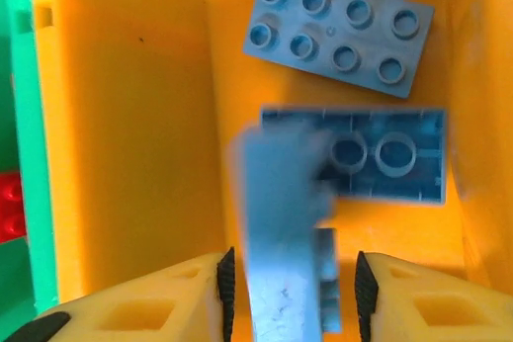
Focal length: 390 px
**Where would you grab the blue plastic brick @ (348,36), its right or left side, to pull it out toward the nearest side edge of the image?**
Right

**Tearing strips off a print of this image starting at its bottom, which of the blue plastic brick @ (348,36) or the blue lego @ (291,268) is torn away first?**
The blue lego

